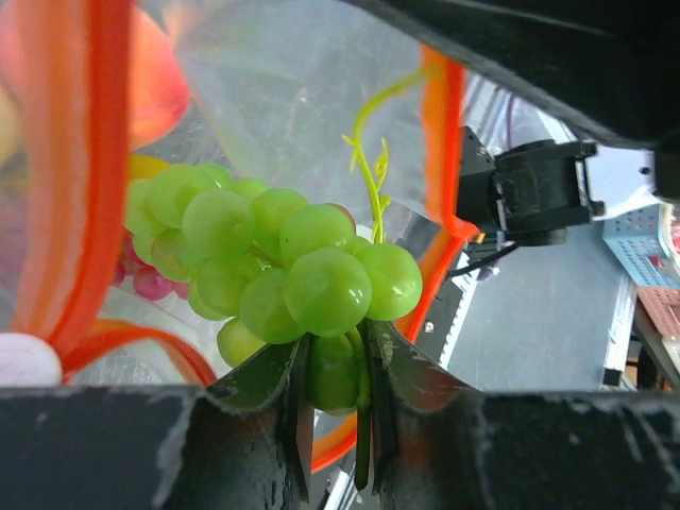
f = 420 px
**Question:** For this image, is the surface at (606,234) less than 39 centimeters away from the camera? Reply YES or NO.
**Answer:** NO

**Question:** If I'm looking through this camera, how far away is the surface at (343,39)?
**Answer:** 38.0 centimeters

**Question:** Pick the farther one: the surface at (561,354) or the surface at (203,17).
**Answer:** the surface at (561,354)

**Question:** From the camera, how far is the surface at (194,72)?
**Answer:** 29.1 centimeters

